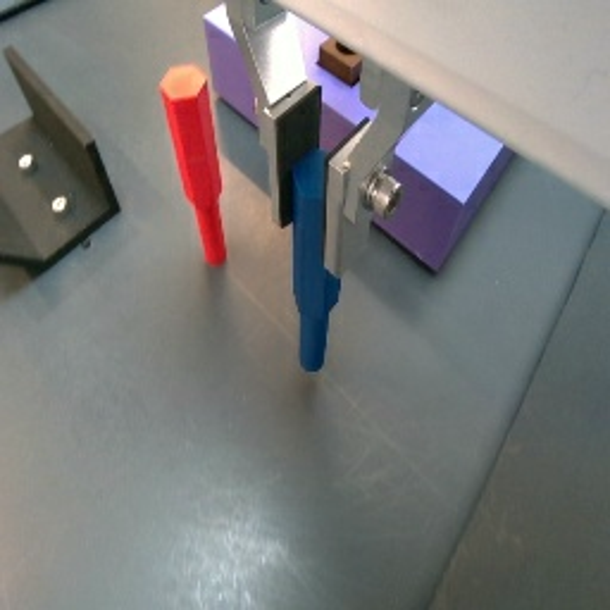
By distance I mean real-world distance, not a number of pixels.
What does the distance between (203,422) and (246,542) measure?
0.054 m

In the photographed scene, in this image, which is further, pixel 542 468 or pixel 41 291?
pixel 41 291

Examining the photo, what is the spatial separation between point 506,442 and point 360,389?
0.264 feet

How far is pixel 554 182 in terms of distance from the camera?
0.991ft

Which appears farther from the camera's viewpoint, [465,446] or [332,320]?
[332,320]

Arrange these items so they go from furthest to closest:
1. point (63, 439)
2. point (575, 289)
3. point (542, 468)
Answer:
1. point (575, 289)
2. point (63, 439)
3. point (542, 468)

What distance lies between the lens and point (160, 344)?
0.760 feet

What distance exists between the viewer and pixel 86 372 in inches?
8.74

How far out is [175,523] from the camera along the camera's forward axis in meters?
0.189

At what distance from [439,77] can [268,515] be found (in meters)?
0.172

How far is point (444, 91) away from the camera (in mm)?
70

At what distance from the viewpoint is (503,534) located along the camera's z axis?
0.556 feet

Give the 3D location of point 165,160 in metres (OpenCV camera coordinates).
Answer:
(-0.108, -0.088, 0.302)

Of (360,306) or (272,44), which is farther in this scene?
(360,306)

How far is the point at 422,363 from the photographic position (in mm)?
230

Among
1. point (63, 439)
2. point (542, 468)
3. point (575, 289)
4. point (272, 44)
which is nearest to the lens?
point (272, 44)

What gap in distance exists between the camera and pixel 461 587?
6.51 inches

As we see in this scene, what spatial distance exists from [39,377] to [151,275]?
8.0cm

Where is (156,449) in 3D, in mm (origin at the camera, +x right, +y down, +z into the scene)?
(-78, 60, 204)

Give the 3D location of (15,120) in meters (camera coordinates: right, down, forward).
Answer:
(-0.245, -0.120, 0.320)

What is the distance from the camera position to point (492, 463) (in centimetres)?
20.5

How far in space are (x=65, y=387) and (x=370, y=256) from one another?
0.205 meters

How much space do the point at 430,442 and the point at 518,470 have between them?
0.044 metres
